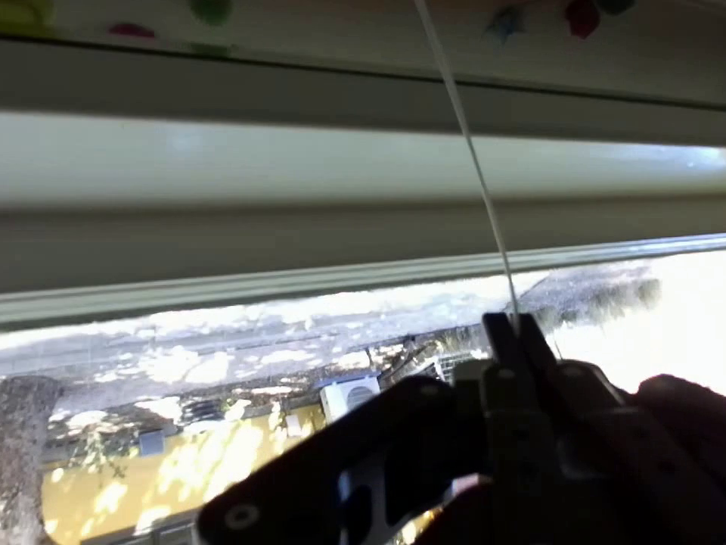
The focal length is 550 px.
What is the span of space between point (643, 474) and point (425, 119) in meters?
0.307

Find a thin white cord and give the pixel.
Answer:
[476, 163]

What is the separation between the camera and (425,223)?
0.432m

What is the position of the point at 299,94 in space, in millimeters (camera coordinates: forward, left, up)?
(340, 38, 107)

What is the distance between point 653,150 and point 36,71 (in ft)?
1.454

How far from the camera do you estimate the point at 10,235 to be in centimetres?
31.6

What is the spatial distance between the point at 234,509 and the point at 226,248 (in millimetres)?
284

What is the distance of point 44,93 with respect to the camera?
27.2 cm

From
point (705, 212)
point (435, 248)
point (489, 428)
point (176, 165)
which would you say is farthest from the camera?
point (705, 212)

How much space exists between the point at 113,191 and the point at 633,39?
0.729 m

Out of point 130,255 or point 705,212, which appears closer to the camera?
point 130,255

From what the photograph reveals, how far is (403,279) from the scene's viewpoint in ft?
1.366

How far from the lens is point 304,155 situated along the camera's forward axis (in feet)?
1.118

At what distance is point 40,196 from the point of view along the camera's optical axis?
31.3 centimetres

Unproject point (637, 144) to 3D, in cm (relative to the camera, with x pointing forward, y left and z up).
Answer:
(44.3, -22.7, 10.7)

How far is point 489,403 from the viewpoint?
0.370ft

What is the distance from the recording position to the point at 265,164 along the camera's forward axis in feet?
1.110

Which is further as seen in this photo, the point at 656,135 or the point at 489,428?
the point at 656,135
